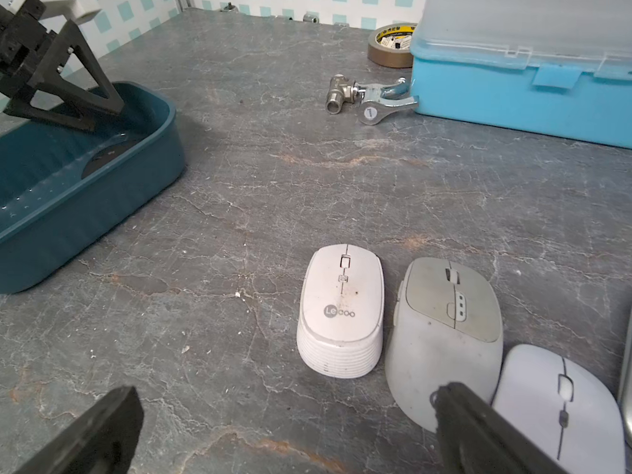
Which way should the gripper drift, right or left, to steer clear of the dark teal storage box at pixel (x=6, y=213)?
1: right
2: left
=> 1
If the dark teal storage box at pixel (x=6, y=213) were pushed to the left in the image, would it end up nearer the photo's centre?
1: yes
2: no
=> 2
